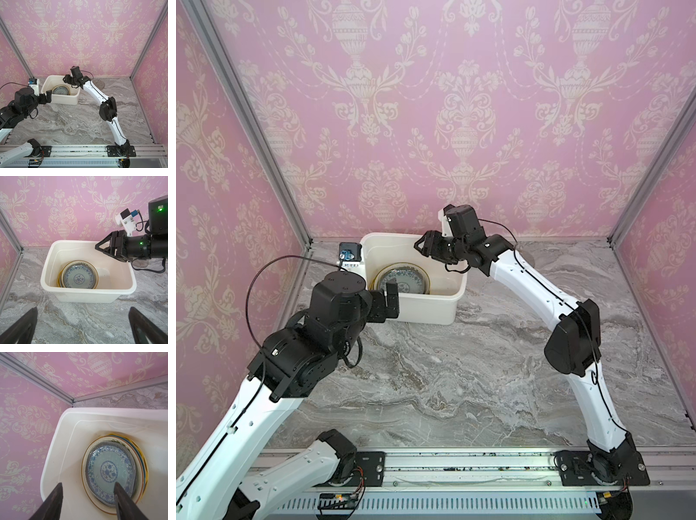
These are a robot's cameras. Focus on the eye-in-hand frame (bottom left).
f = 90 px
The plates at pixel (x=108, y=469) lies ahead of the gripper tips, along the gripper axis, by 134 millimetres.
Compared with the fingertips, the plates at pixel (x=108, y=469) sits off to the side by 62 millimetres right.
